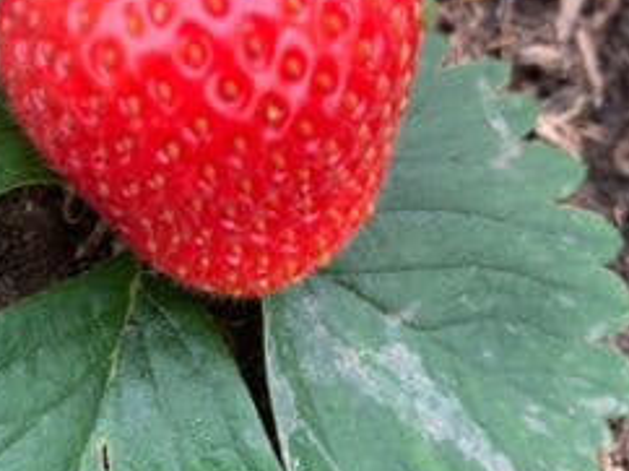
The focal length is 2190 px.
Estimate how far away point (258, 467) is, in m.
0.202
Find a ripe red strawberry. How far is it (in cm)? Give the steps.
Location: (219, 76)
Opposite edges: (32, 134), (417, 14)
Size in pixels = sqrt((417 - 32)^2 + (134 - 14)^2) = 403 px
True size: about 3.3 cm
Depth = focal length * true size / size in pixels = 2190 * 3.3 / 403 = 17.9 cm
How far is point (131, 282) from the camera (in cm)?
21.1
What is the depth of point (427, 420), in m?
0.208
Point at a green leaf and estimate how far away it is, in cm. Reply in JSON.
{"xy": [453, 344], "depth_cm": 21.2}
